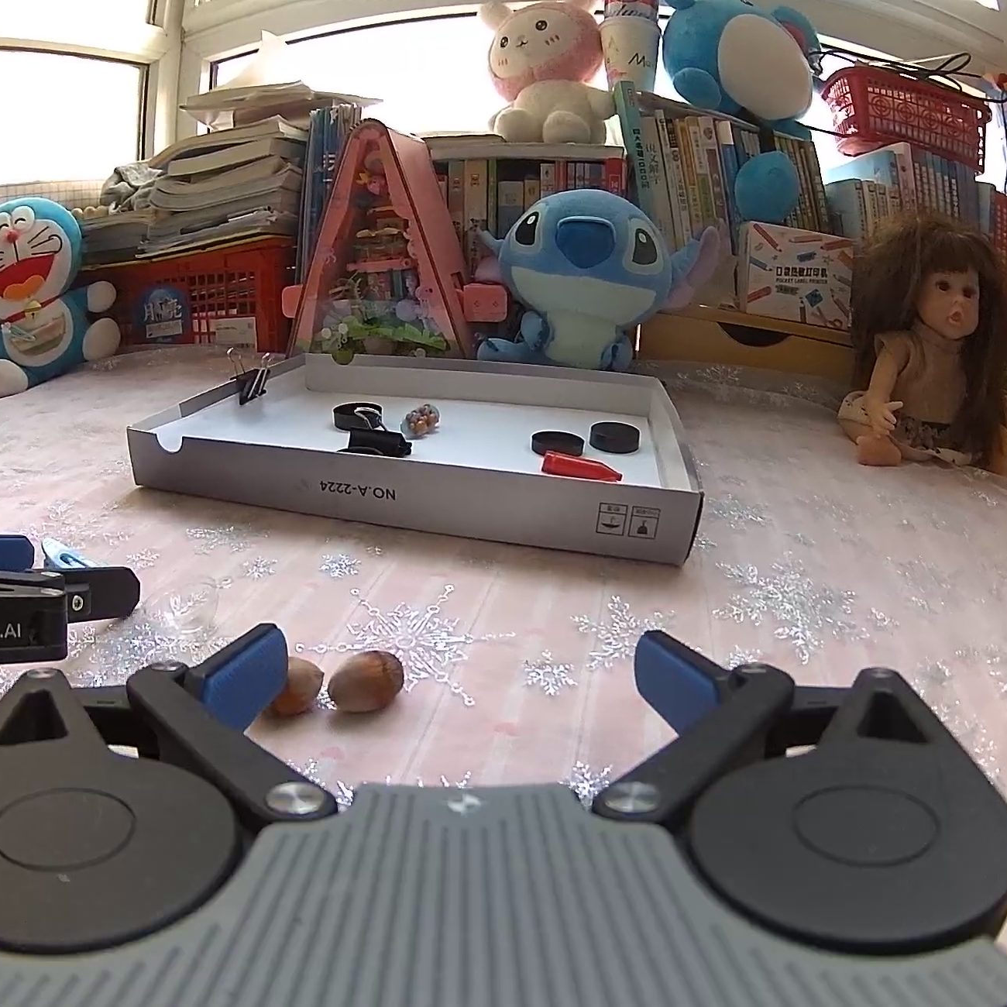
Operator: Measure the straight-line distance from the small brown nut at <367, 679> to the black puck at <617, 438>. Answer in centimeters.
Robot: 25.6 centimeters.
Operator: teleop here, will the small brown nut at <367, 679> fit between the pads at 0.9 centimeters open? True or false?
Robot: False.
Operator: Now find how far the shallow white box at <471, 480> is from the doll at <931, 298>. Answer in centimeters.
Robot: 43.8 centimeters.
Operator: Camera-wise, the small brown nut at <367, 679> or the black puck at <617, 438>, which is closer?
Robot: The small brown nut.
